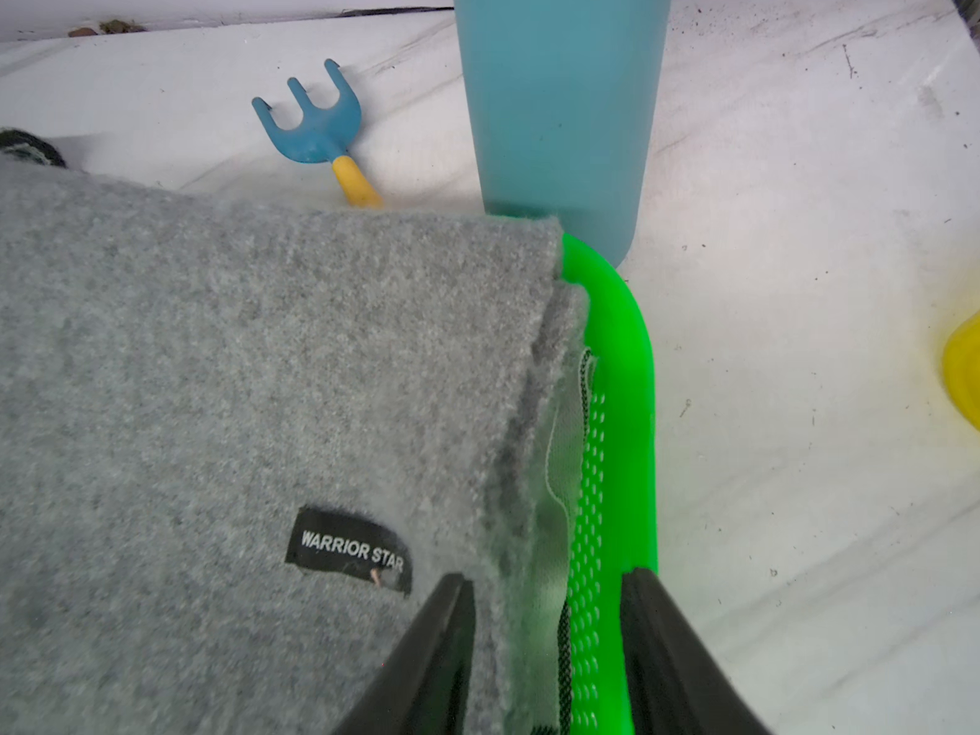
| Image-frame vertical shift to point the jaws at the scarf near column 213, row 377 | up |
| the scarf near column 213, row 377 left/right of gripper | left |
| the scarf near column 213, row 377 forward distance from tips along the gripper's axis (mm) | 68 |
